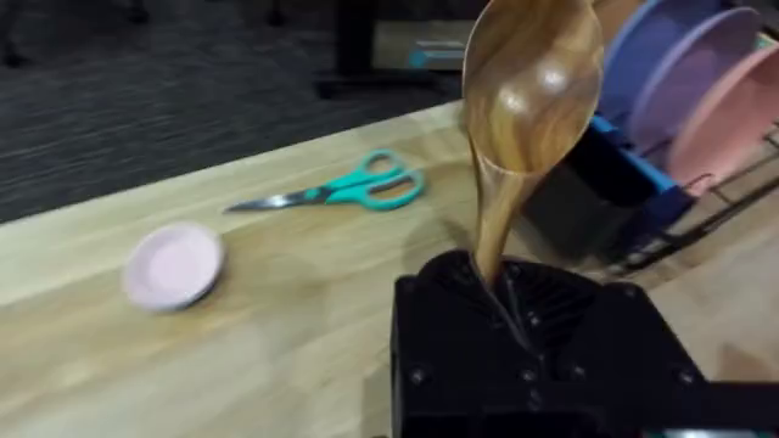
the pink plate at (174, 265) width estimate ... 81 mm.
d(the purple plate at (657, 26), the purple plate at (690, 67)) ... 53 mm.
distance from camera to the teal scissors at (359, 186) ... 474 mm.
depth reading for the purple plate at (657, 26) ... 444 mm.
